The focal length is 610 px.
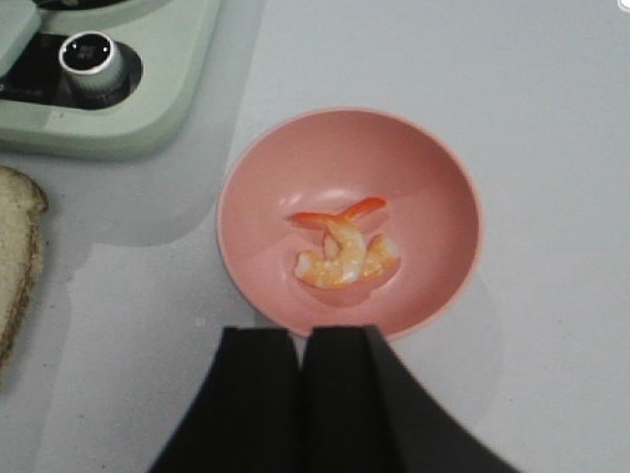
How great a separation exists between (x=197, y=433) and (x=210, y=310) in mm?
274

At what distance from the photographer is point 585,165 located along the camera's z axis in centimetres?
39.4

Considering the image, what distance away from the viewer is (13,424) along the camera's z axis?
330 mm

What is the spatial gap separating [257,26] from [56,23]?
14.1 cm

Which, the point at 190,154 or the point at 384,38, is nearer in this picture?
the point at 190,154

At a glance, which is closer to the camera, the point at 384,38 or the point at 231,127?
the point at 231,127

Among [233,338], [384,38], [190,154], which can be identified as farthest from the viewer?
[384,38]

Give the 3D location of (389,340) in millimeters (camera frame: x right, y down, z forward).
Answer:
(35, 48, 292)

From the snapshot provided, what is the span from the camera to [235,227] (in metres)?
0.325

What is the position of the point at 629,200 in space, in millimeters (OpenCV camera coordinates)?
(190, -22, 383)

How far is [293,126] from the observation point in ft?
1.110

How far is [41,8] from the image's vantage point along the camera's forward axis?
0.370 metres

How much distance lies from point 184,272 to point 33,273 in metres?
0.083

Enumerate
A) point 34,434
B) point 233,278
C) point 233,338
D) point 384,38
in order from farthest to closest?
point 384,38 > point 34,434 > point 233,278 > point 233,338

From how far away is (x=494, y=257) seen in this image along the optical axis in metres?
0.368

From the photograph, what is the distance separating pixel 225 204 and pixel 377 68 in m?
0.175

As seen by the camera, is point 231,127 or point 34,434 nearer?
point 34,434

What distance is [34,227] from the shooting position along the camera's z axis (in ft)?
1.121

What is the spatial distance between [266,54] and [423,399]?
378 mm

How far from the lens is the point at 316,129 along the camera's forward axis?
1.132 feet

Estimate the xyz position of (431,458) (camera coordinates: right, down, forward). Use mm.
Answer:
(14, 27, 78)

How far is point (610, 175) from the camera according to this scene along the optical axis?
0.391 meters

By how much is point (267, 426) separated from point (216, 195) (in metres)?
0.310
